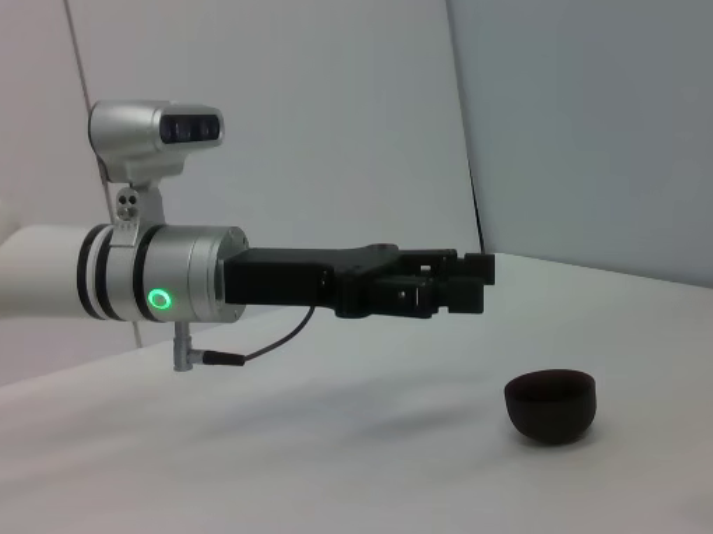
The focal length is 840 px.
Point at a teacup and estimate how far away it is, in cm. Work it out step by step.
Location: (550, 406)
Edge pixels: (506, 407), (596, 407)
Size in pixels = 596 - 506 = 90 px
True size ~ 5.0 cm
Distance from the camera = focal length * true size / size in pixels = 840 * 5.0 / 90 = 46.7 cm
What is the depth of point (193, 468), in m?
0.524
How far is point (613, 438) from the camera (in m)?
0.475
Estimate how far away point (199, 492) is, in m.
0.490
